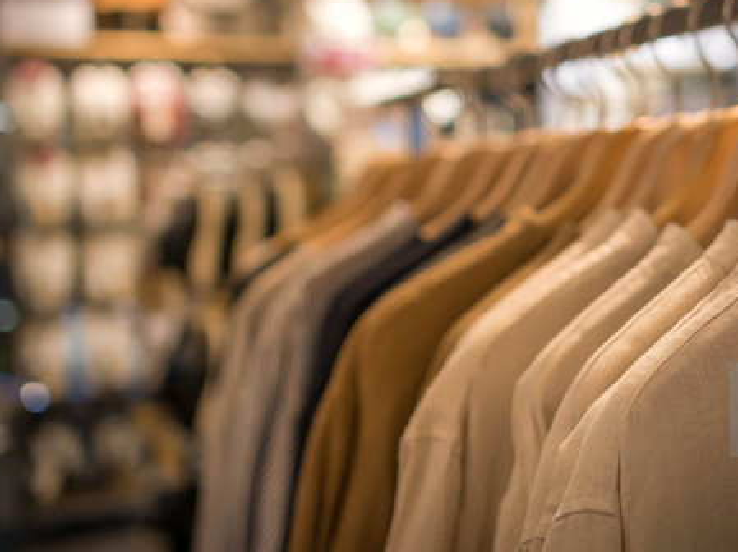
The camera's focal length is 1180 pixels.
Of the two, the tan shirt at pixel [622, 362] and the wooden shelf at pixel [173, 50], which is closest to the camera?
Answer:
tan shirt
